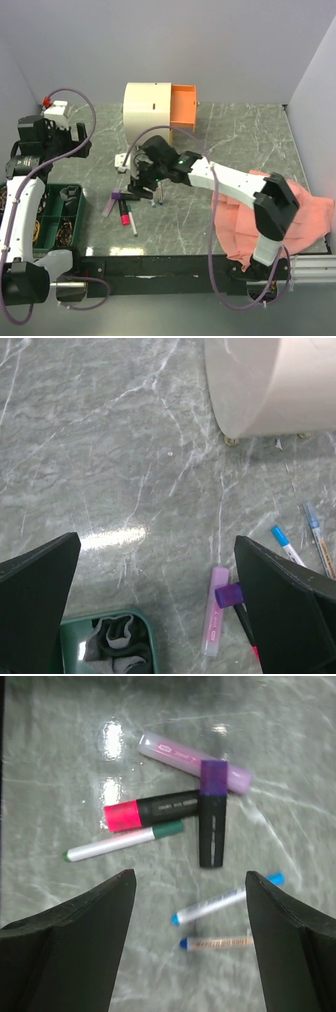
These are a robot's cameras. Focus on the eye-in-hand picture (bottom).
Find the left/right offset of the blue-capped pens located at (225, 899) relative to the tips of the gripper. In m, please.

0.032 right

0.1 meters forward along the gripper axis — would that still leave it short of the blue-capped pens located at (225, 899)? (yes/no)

No

